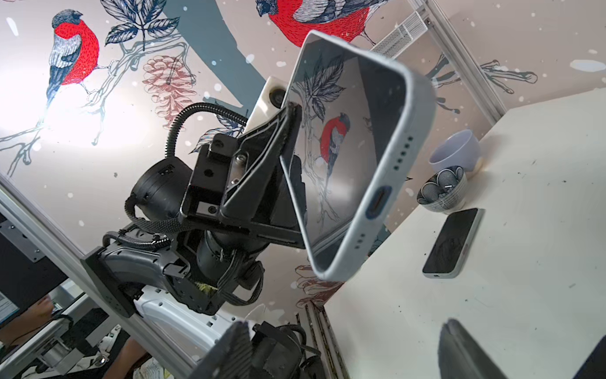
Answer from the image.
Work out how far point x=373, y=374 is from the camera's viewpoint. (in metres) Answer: 0.451 metres.
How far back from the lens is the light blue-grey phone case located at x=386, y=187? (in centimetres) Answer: 8.3 centimetres.
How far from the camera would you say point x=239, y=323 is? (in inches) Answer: 3.8 inches.
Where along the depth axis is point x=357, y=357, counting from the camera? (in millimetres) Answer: 506 millimetres.
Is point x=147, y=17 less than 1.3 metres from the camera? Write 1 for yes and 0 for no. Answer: 1
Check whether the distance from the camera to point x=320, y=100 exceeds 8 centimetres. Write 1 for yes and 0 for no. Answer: 1
